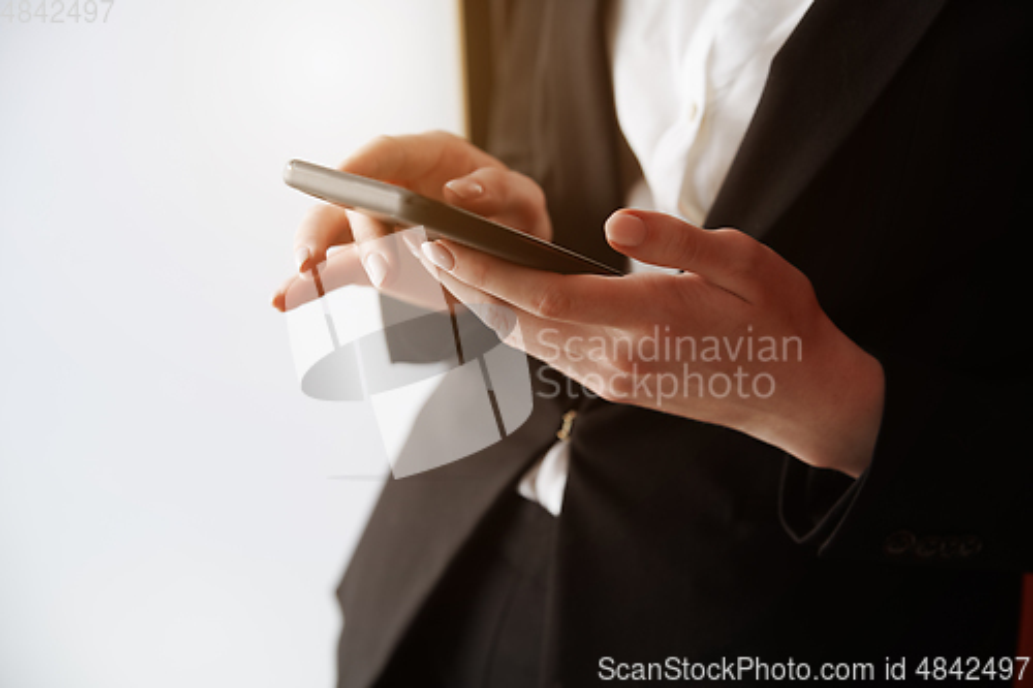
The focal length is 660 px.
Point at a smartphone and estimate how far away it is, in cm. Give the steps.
Pixel: (436, 217)
Edges: (284, 172), (618, 271)
Size in pixels = √((618 − 284)² + (271 − 172)²) = 348 px
True size ≈ 12.5 cm
Distance = focal length × true size ÷ size in pixels = 660 × 12.5 ÷ 348 = 23.7 cm
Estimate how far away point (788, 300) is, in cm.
32.8
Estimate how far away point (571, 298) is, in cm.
27.2
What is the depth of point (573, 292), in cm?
27.2
